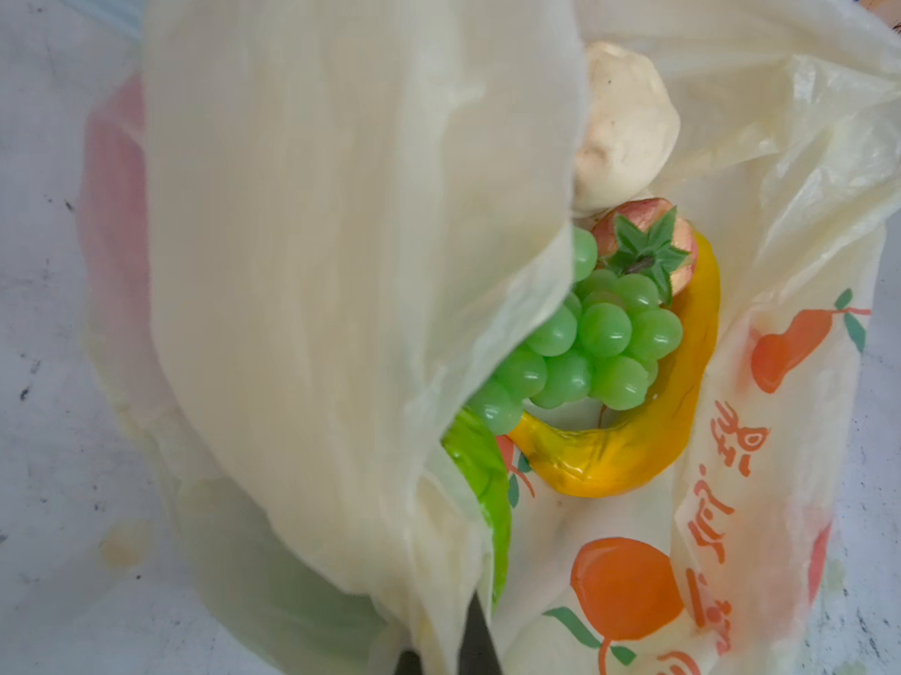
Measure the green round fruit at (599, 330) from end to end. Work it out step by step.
Real size ≈ 2.0 cm
Edges: (578, 330), (631, 330)
Size in the image = 631 - 578 = 53 px
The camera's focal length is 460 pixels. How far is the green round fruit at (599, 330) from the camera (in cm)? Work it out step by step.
Depth = focal length × real size / size in the image = 460 × 2.0 / 53 = 17.4 cm
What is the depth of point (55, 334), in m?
0.135
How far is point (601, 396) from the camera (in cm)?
17.8
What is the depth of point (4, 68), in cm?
14.4
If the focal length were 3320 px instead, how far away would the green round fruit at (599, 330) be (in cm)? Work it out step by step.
Depth = focal length × real size / size in the image = 3320 × 2.0 / 53 = 125.3 cm
